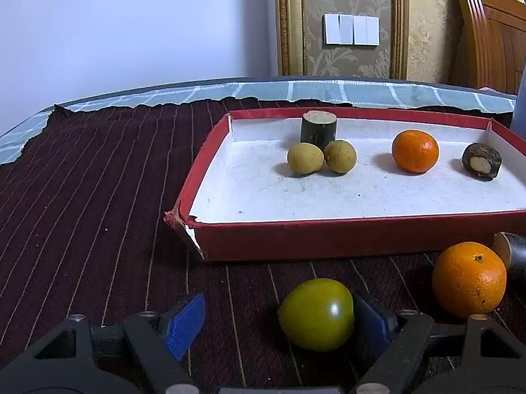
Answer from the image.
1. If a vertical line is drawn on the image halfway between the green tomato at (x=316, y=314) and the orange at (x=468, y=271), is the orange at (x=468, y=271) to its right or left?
Right.
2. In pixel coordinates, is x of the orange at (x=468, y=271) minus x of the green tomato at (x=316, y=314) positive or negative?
Positive.
